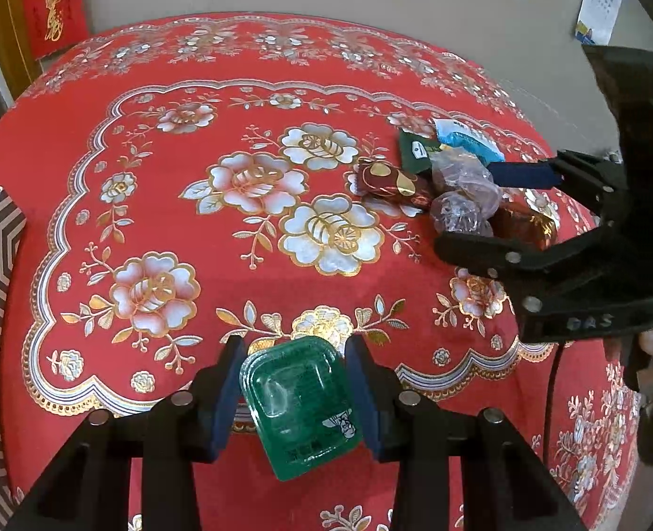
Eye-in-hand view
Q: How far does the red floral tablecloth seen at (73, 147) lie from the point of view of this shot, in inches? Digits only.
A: 6.1
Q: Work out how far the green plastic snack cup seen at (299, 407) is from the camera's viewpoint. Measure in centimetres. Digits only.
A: 10.4
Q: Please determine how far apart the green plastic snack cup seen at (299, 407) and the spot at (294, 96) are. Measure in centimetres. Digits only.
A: 24.3
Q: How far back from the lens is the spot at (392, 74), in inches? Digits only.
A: 12.1
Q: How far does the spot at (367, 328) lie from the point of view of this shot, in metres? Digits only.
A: 0.147
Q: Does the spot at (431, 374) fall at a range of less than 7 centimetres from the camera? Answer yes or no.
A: no
